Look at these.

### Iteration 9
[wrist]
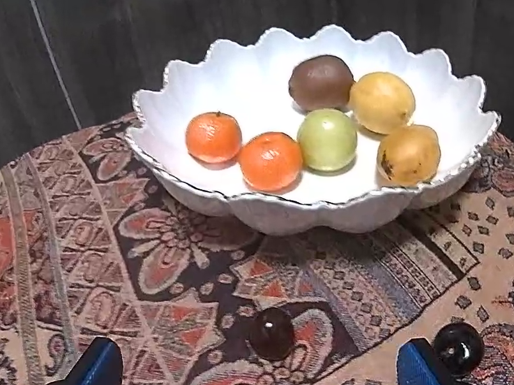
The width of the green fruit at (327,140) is 44 mm.
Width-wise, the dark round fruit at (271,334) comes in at 25 mm.

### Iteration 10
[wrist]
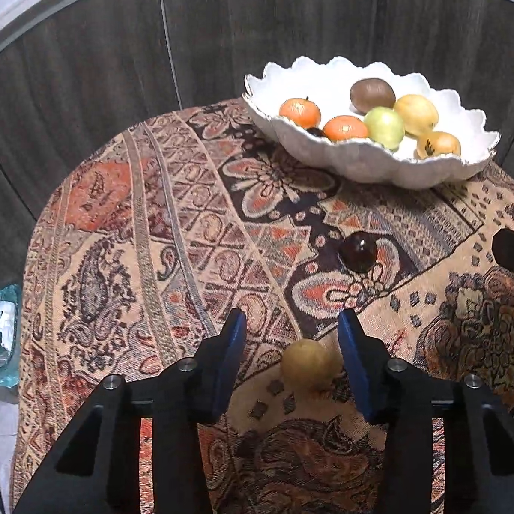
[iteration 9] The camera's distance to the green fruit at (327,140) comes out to 274 mm.
